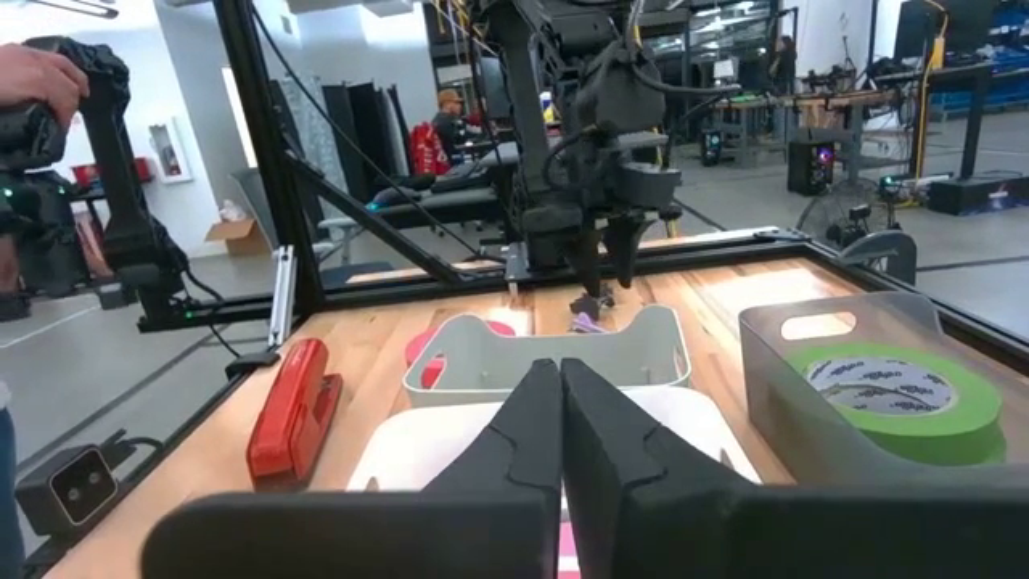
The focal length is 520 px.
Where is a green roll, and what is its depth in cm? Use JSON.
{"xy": [912, 399], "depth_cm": 30.7}
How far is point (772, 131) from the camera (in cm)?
542.9
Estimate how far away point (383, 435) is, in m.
0.31
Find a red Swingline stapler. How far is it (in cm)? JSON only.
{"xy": [291, 428], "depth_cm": 39.9}
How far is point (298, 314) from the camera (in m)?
0.77
